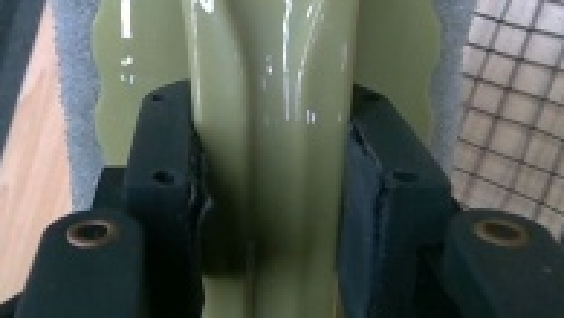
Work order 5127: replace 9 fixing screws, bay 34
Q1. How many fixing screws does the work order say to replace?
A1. The work order says to replace 9 fixing screws.

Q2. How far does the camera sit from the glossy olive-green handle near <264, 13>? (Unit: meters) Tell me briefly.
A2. Its depth is about 0.085 metres.

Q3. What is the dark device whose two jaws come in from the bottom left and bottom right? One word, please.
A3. Gripper

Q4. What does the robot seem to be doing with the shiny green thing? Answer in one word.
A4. Grasping

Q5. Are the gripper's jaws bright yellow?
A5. No, the jaws are a dark, nearly black colour.

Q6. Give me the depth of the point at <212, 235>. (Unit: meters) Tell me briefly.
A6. Maybe 0.091 metres.

